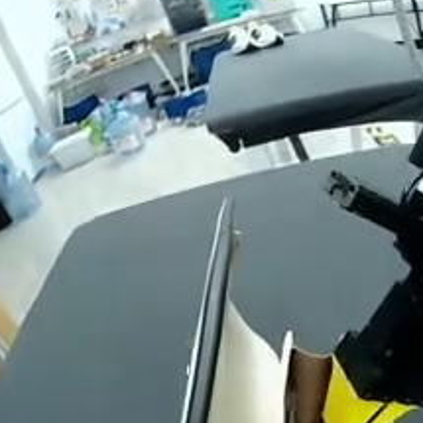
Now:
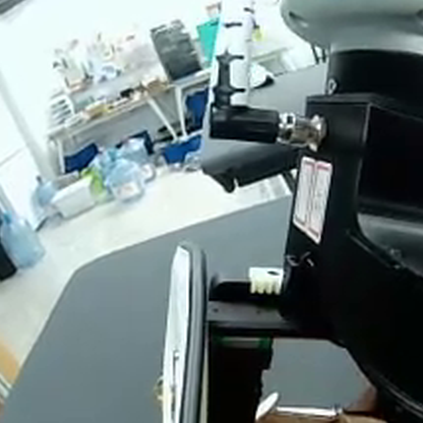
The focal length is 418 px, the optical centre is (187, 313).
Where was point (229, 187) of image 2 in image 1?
[234, 147]
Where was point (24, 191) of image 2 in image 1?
[22, 142]
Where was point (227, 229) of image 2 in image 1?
[239, 192]
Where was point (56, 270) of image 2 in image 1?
[53, 222]
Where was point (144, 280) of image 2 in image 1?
[149, 242]
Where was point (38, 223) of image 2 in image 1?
[35, 174]
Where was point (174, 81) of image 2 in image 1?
[179, 35]
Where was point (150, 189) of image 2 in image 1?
[150, 143]
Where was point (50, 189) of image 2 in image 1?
[48, 140]
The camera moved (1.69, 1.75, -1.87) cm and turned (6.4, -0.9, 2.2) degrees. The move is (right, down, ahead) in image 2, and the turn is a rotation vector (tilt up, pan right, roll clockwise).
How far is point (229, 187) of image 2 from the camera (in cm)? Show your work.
Match in image 1: (234, 147)
Lens distortion: too large to triangulate
Depth by eye ~ 108.5 cm
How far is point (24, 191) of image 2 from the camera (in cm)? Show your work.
Match in image 1: (22, 142)
Lens distortion: too large to triangulate
Depth by eye ~ 409.5 cm
